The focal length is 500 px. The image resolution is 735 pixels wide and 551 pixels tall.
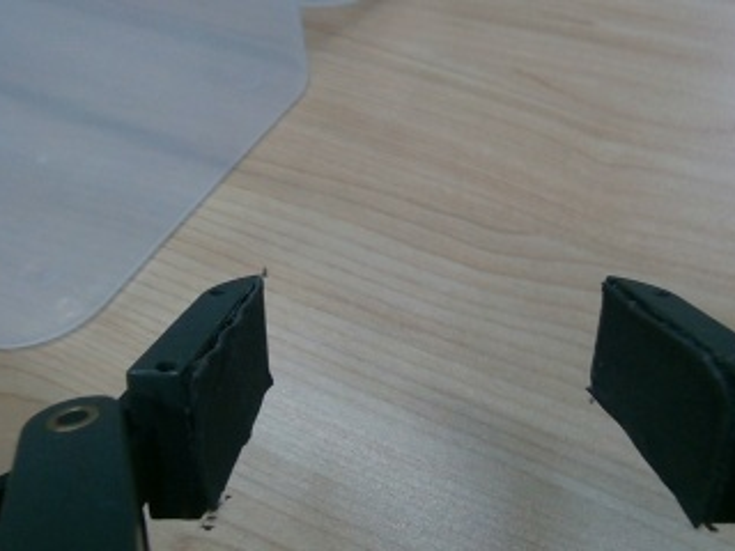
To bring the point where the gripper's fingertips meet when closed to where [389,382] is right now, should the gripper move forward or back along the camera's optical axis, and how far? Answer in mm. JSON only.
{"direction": "forward", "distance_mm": 32}

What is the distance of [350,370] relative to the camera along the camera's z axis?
0.482ft

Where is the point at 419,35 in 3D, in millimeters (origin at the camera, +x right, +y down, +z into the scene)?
(27, -123, 254)

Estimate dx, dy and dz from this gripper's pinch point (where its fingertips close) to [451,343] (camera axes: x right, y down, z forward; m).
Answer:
(0.012, 0.014, 0.038)

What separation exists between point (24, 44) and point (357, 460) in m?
0.275

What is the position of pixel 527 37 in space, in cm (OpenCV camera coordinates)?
(8.1, -12.1, 24.9)

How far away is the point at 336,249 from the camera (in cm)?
17.4

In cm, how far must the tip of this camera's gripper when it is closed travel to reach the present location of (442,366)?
4.1

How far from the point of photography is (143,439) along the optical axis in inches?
2.68

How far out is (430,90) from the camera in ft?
0.741

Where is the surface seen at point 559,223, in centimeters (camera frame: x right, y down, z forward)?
(6.9, -1.9, 17.6)

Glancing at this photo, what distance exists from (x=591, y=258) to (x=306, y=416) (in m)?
0.107

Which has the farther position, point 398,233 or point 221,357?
point 398,233

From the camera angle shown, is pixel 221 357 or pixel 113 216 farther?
pixel 113 216

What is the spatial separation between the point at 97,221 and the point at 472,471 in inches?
6.15

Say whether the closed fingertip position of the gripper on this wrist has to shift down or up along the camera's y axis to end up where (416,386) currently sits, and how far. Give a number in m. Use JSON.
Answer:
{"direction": "down", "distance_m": 0.025}

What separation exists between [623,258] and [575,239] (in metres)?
0.017

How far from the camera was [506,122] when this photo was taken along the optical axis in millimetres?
210

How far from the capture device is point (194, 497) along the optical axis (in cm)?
7.0

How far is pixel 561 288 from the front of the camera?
0.160 metres

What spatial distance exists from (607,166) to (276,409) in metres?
0.153

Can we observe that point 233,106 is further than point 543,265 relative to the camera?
Yes

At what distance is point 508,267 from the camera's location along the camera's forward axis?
0.544ft

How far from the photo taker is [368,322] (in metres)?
0.156

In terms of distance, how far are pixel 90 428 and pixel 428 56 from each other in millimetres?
229

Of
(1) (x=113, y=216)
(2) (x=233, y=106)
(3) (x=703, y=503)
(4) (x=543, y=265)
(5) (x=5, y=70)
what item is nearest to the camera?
(3) (x=703, y=503)

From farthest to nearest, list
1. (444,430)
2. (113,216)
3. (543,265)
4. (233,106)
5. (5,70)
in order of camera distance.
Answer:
(5,70) → (233,106) → (113,216) → (543,265) → (444,430)
